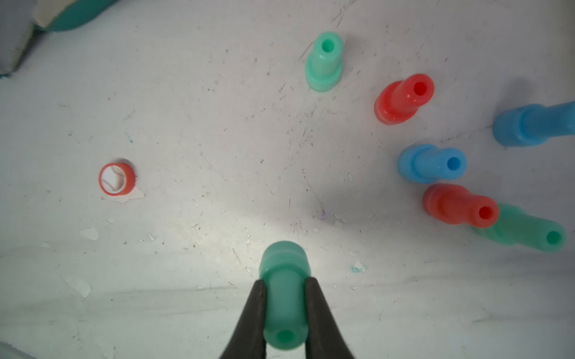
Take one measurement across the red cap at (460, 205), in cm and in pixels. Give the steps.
Physical size ≈ 2.3 cm
Edge pixels: (458, 223), (463, 187)
Size in the image = √((463 - 458)² + (223 - 187)²) = 36 px
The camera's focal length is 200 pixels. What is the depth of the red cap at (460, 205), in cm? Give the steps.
Depth = focal length × physical size / size in the image = 200 × 2.3 / 36 = 12.8 cm
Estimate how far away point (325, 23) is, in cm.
15.6
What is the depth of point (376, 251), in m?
0.160
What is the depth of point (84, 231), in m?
0.178
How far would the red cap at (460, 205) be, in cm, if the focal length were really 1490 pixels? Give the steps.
Depth = focal length × physical size / size in the image = 1490 × 2.3 / 36 = 95.2 cm
